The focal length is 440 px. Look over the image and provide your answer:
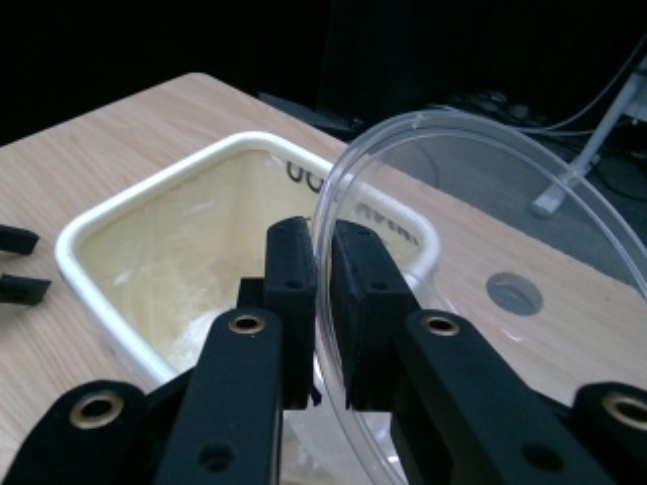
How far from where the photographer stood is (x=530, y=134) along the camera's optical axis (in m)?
1.81

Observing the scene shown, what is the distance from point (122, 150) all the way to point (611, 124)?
5.183 ft

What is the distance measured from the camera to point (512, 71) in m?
1.89

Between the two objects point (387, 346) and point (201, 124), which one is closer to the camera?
point (387, 346)

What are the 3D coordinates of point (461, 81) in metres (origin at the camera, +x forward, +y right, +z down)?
(1.950, 0.590, -0.693)

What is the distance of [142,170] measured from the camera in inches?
19.14

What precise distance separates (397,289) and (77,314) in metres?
0.35

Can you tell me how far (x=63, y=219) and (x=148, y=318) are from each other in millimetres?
206

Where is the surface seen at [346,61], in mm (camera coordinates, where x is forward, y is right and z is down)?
(1453, 73, -594)

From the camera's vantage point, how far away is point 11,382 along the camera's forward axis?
0.30 meters

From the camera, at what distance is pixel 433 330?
2.87 inches

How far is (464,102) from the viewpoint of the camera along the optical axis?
1937mm

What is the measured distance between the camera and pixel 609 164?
5.689 feet

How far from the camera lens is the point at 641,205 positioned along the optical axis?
1583 mm

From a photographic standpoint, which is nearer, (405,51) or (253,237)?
(253,237)

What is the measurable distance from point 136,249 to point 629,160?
1.99m

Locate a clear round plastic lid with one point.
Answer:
[540, 263]

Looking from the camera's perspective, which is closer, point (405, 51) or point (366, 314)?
point (366, 314)
